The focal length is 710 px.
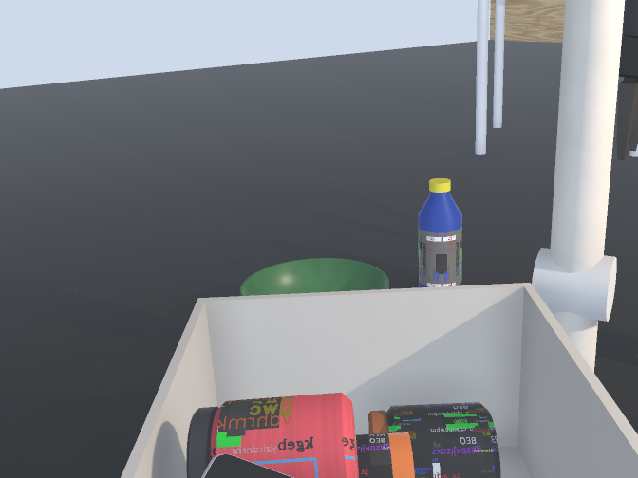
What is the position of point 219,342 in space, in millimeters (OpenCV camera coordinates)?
(-91, 96, 650)

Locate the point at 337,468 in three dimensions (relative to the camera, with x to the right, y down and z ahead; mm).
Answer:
(11, 137, 421)

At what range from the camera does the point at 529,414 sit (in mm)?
632

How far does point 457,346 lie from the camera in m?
0.648

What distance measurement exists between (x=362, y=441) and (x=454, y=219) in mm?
537

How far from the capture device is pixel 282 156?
6.623ft

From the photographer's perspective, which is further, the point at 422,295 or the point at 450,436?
the point at 422,295

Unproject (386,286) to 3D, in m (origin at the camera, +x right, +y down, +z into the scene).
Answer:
(0.087, 0.062, 0.909)

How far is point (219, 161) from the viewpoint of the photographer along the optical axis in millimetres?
1996

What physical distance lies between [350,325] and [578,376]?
0.702ft

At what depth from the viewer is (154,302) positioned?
3.516 feet

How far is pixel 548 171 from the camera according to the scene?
1.681 m

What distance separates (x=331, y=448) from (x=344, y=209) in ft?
3.525

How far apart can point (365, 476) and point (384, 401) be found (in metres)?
0.180

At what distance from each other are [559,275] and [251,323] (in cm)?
28.3

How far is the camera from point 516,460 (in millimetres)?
662

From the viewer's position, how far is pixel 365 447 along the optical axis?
504 millimetres

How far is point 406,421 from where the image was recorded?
58.0 cm

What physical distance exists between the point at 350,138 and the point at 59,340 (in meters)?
1.389
